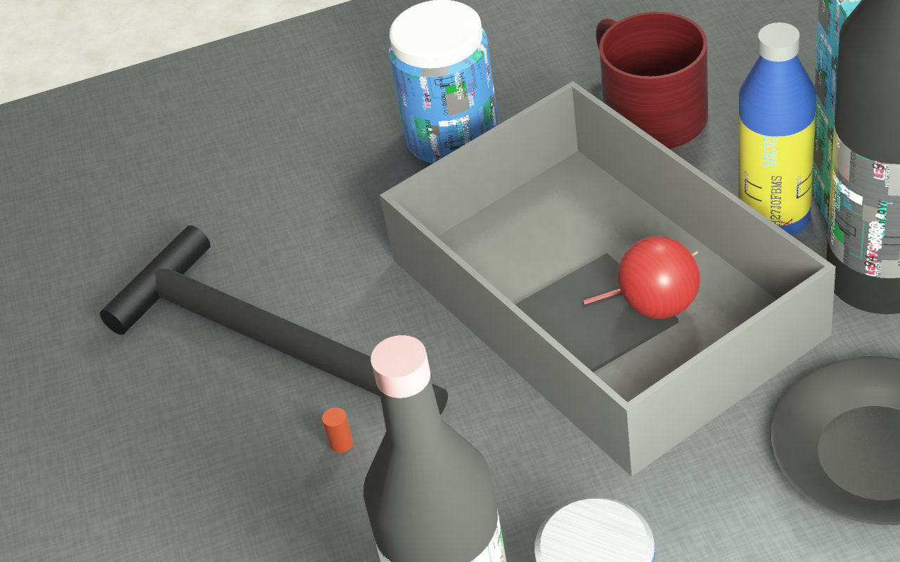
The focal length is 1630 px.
the camera and the tile at 594,321 more than 0.7 metres apart?
Answer: yes
For this image, determine the depth of the bottle at 778,131. A rough figure will do.
Answer: 1.2 metres
Depth reading at point 361,469? A rough figure will do.
Answer: 1.2 metres
How far is point 513,341 from me, looking through this camera? A rough figure will do.
Answer: 1.2 metres
Estimate the camera's range to point 656,82. A rough figure will do.
Answer: 1.4 metres
how far away is point 849,408 from the camera in this shot
A rough figure will do.
Answer: 1.2 metres
